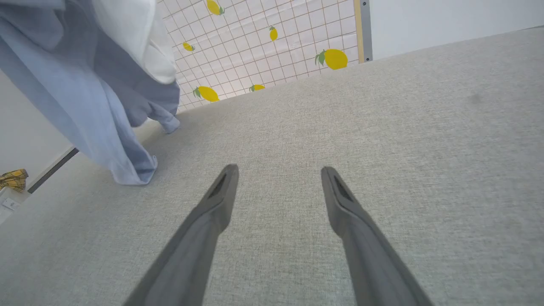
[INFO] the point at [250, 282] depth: 146mm
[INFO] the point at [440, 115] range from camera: 194mm
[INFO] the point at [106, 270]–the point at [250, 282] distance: 154mm
